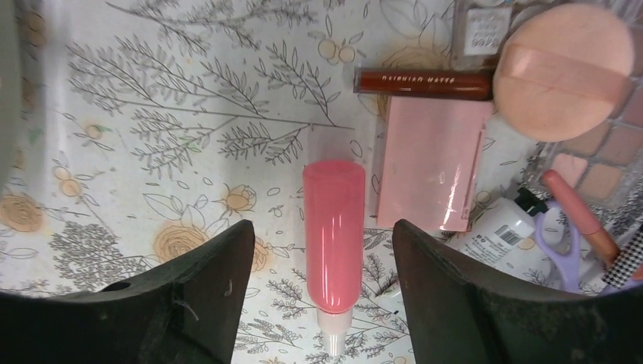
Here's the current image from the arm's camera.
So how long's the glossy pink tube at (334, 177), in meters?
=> It comes to about 0.089 m.
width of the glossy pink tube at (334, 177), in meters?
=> I'd put it at 0.031 m.
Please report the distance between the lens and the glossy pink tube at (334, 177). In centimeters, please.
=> Its depth is about 16.2 cm.
